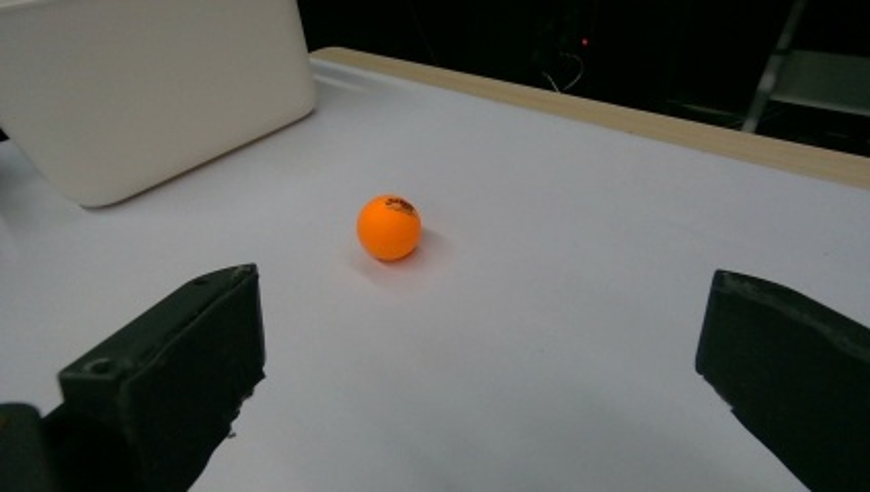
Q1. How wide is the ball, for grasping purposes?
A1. Roughly 3.8 centimeters.

